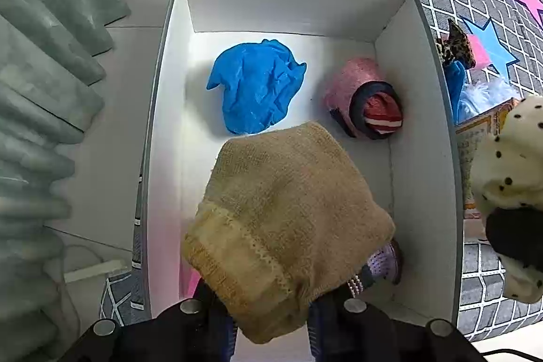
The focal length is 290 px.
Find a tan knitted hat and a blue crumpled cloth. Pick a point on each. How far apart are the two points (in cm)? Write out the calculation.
Tan knitted hat: at (283, 220), depth ≈ 8.3 cm
Blue crumpled cloth: at (255, 86), depth ≈ 20.7 cm
Difference in the image plane ≈ 8.1 cm
Depth difference = 20.7 - 8.3 = 12.4 cm
Distance = √(difference in the image plane² + depth difference²) = √(8.1² + 12.4²) = 14.8 cm
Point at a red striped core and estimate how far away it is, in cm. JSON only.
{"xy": [365, 99], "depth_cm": 21.9}
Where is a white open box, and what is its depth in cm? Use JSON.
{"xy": [425, 102], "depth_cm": 19.9}
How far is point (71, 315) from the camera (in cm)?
67.5
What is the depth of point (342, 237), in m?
0.089
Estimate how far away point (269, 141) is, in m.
0.099
